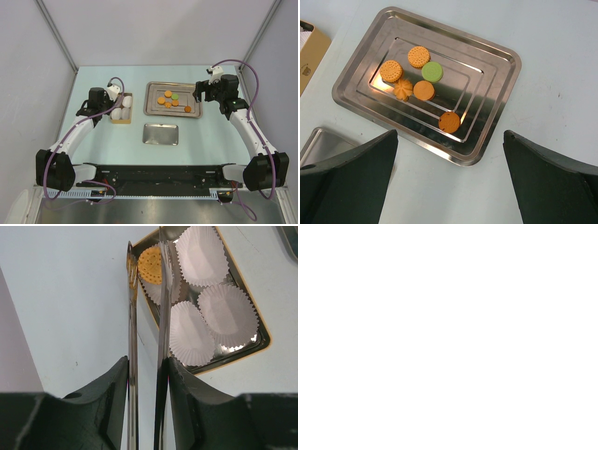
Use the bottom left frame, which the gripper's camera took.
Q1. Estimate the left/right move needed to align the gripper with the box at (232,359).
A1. Right by 10.1 cm.

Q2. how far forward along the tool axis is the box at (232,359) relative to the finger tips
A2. 3.8 cm.

